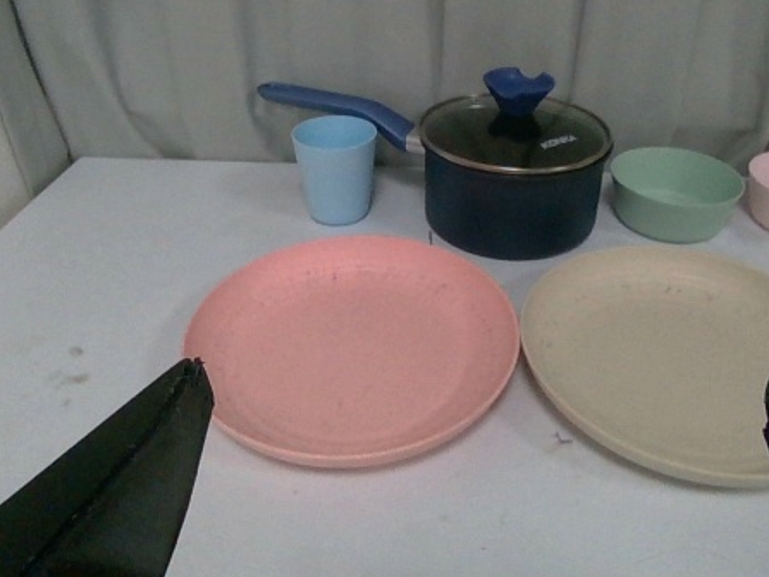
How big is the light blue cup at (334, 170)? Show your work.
True size ≈ 10.3 cm
Edges: (334, 116), (334, 224)
Size in pixels = 224 - 116 = 108 px
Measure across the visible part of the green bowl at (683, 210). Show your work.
True size ≈ 10.9 cm
Edges: (615, 194), (740, 194)
Size in pixels = 740 - 615 = 125 px
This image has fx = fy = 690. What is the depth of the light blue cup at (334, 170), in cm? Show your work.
Distance = focal length * true size / size in pixels = 690 * 10.3 / 108 = 65.8 cm
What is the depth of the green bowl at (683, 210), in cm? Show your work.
Distance = focal length * true size / size in pixels = 690 * 10.9 / 125 = 60.2 cm
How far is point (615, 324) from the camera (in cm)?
50.7
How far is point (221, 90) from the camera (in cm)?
68.3
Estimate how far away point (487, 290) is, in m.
0.507
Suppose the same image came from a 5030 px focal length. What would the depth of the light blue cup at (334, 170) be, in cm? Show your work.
Distance = focal length * true size / size in pixels = 5030 * 10.3 / 108 = 479.7 cm
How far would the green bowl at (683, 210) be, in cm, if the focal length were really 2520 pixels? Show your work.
Distance = focal length * true size / size in pixels = 2520 * 10.9 / 125 = 219.7 cm
